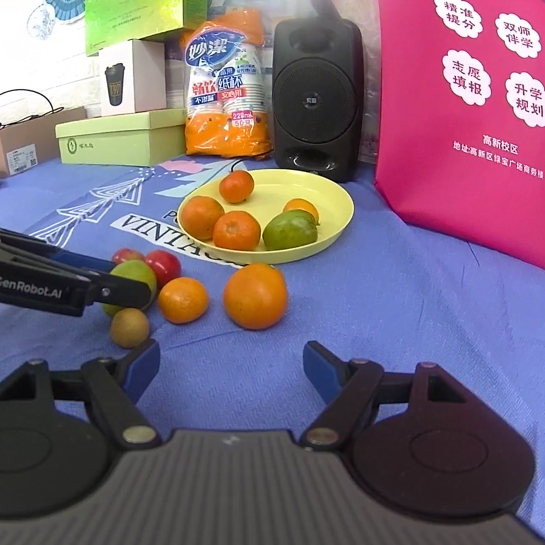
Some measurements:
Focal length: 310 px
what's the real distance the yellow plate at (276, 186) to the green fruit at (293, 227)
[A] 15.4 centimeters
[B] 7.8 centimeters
[A]
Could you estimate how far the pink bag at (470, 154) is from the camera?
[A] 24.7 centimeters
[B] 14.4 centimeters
[A]
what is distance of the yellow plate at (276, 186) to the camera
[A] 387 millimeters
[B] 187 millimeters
[A]
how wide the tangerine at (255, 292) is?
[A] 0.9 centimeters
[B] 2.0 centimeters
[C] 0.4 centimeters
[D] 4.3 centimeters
[D]
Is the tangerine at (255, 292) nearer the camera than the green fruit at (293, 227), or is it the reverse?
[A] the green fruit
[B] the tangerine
[B]
